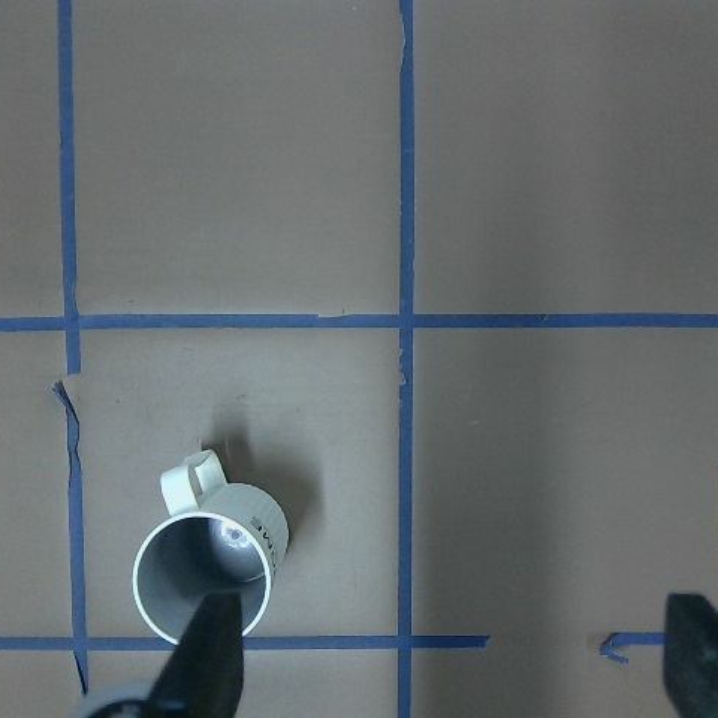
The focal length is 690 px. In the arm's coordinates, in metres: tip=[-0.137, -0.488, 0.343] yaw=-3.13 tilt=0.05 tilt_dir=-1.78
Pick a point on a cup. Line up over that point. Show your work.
Cup: pixel (222, 542)
Spot straight below the gripper: (406, 415)
Error right in the picture ≈ -0.136 m
Error up in the picture ≈ -0.091 m
Picture right, in the arm's axes = (cos(yaw), sin(yaw)) = (cos(-3.13), sin(-3.13)) = (-1.000, -0.012)
Picture up, in the arm's axes = (-sin(yaw), cos(yaw)) = (0.012, -1.000)
Move = error right × picture right + error up × picture up = -0.136 × (-1.000, -0.012) + (-0.091) × (0.012, -1.000) = (0.135, 0.093) m
Goal = tip + move = (-0.137, -0.488) + (0.135, 0.093) = (-0.002, -0.395) m
Length of the move = √(0.135² + 0.093²) = 0.164 m
Lined up to begin with (within 0.02 m)? 0.164 ≥ 0.02, so no
